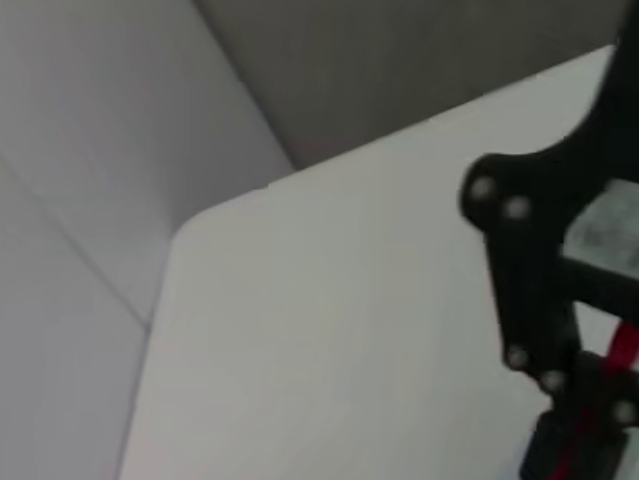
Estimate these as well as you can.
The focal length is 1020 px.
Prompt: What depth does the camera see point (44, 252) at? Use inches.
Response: 24.9 in.

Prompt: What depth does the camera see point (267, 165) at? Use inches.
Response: 40.8 in.

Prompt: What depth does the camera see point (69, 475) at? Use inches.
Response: 23.0 in.

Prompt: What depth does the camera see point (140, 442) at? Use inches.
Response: 24.9 in.

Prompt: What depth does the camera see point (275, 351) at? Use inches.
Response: 24.8 in.

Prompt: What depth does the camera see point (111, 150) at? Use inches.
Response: 29.4 in.

